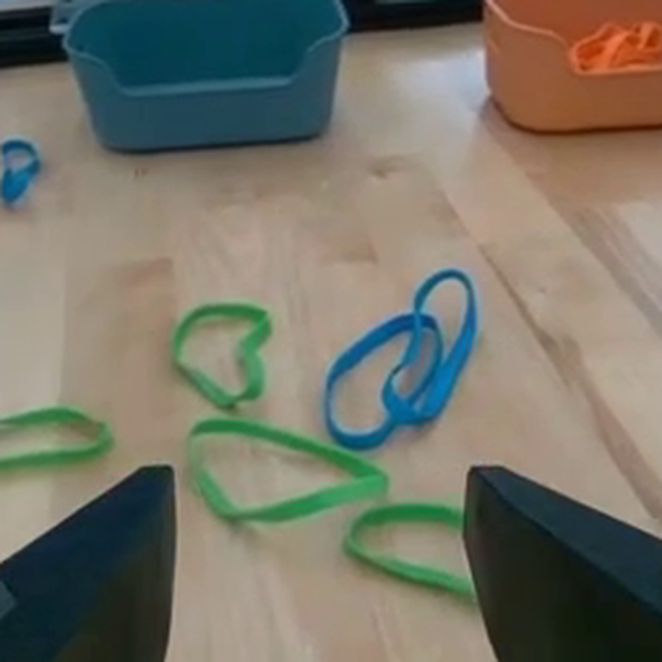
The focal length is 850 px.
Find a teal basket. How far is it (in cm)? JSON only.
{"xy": [209, 63], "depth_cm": 53.1}
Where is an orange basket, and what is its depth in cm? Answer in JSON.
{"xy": [551, 11], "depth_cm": 50.7}
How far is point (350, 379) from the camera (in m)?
0.320
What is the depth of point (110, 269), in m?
0.389
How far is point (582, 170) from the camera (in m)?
0.438
